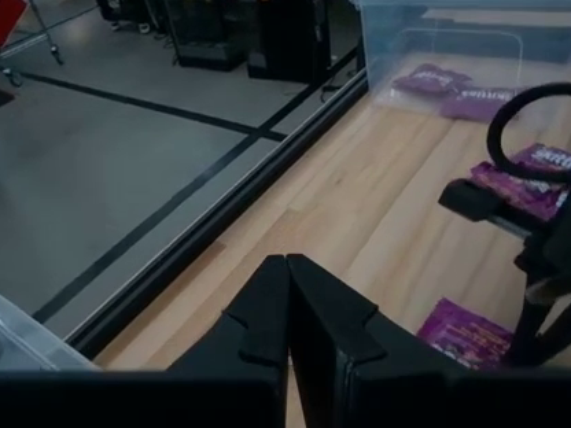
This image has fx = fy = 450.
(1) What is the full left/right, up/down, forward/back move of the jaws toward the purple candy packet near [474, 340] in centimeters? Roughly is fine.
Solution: right 16, down 15, forward 17
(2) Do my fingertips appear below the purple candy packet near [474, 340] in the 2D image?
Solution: no
